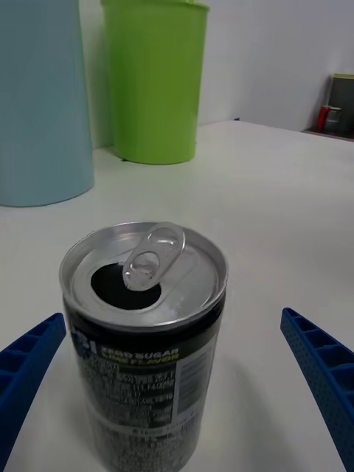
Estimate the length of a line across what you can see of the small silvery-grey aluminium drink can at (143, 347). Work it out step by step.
Real size ≈ 4.5 cm
Opposite edges: (74, 347), (214, 347)
Size in pixels = 214 − 74 = 140 px
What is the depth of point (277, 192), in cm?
41.1
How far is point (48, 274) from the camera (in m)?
0.24
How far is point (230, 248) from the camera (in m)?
0.28
